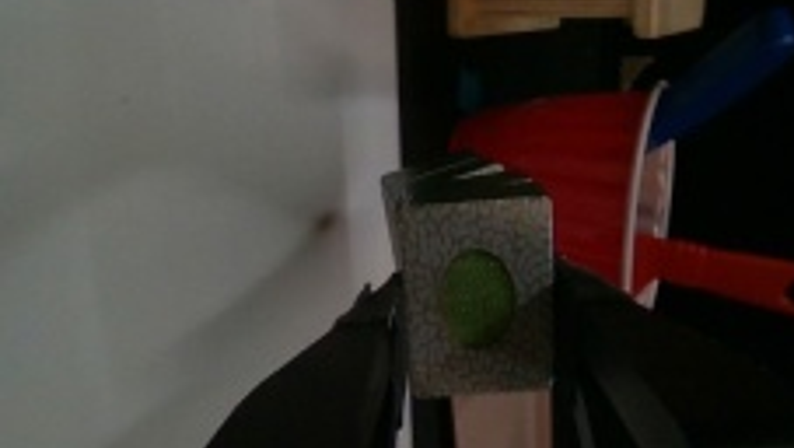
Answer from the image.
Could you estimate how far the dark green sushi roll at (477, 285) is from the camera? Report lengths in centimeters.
Approximately 12.8 cm.
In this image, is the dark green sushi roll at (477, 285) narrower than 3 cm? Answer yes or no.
Yes
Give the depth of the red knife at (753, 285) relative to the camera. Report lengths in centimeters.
Approximately 28.9 cm.
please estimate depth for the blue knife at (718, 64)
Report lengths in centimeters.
Somewhere near 27.2 cm.
